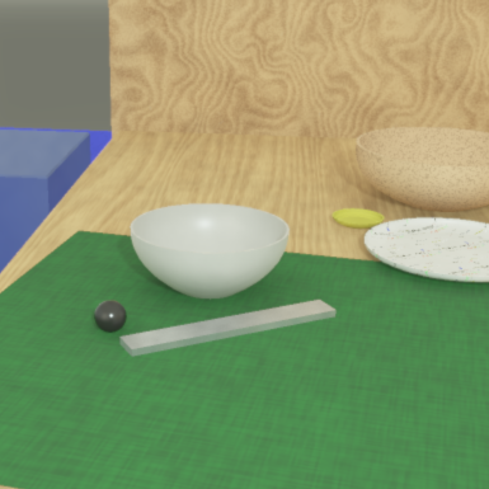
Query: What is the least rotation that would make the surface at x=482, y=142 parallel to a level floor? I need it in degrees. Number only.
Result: 83
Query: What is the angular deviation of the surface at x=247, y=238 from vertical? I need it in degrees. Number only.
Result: 32
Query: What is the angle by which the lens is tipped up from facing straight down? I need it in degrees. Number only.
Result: 71
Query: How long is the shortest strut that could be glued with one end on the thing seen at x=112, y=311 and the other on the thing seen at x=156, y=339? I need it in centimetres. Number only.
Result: 1.3
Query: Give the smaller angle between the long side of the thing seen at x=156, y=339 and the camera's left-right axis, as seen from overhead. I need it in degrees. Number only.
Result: 29
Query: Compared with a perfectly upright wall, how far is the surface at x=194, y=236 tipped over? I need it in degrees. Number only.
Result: 35
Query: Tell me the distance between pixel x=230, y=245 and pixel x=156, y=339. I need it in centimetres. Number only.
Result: 19.3
